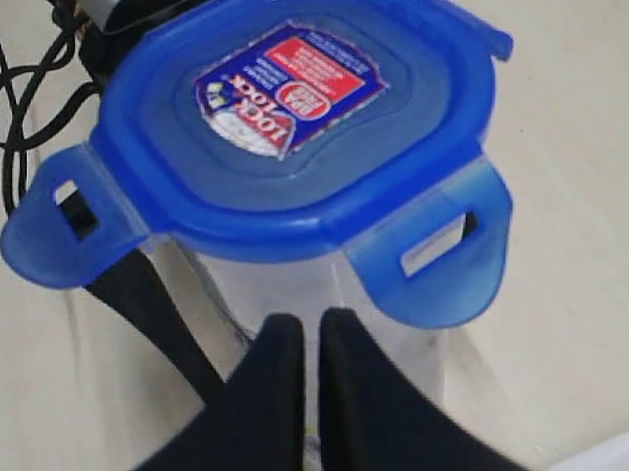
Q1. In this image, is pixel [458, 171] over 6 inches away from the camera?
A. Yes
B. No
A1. B

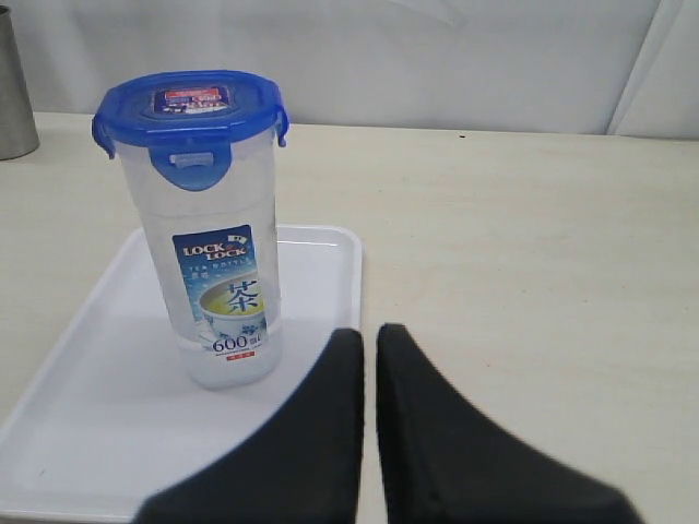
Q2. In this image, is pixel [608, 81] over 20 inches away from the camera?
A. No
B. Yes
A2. B

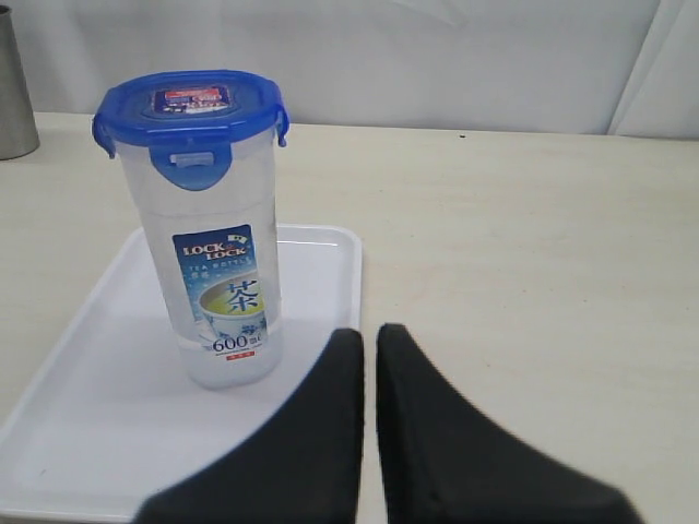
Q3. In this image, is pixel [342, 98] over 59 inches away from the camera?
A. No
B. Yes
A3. A

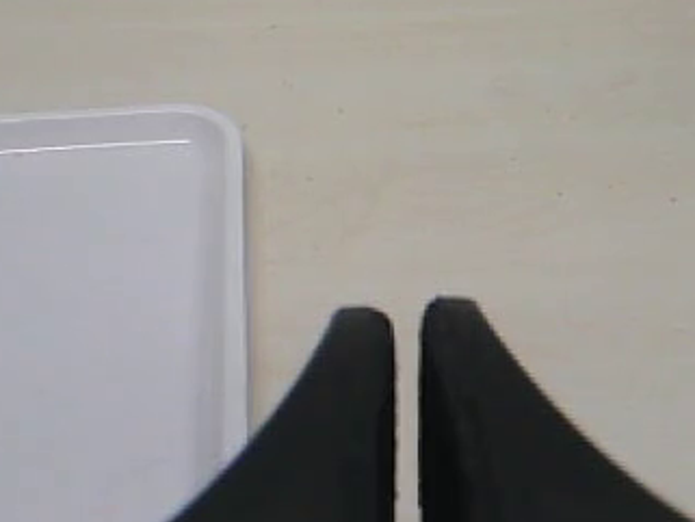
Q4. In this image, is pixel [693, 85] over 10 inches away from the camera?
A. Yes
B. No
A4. A

